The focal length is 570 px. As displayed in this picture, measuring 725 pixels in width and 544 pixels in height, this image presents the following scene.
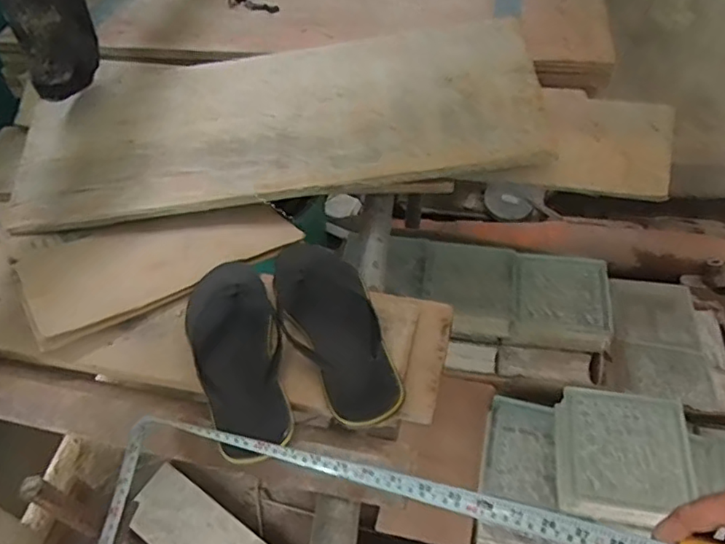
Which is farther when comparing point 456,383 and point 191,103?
point 456,383

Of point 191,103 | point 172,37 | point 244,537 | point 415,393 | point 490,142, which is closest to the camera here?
point 415,393

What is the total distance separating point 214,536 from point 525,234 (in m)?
1.41

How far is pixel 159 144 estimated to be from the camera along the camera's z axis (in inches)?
34.50

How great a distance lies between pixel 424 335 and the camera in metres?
0.71

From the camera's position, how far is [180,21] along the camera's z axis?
3.508 feet

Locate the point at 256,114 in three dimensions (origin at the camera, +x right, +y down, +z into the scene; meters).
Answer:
(-0.163, -0.243, 0.881)

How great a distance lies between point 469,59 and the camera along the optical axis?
866 millimetres

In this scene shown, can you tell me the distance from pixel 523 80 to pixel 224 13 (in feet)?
1.92

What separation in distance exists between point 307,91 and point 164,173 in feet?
0.83

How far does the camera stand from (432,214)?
6.699 ft

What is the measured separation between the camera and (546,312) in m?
1.20

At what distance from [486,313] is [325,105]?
570 mm

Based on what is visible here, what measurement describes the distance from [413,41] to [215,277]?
0.49 m

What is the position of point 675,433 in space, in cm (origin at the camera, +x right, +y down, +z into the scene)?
(51.2, 26.4, 93.6)

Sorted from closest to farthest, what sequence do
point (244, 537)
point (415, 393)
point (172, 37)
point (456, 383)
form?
point (415, 393) < point (172, 37) < point (456, 383) < point (244, 537)

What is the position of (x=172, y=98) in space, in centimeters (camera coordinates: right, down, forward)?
(-30.6, -27.9, 92.3)

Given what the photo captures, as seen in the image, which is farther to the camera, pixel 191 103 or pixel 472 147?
pixel 191 103

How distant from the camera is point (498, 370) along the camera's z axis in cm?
123.2

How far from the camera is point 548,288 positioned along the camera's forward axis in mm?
1245

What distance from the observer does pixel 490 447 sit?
104.2 centimetres

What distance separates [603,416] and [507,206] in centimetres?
117.1
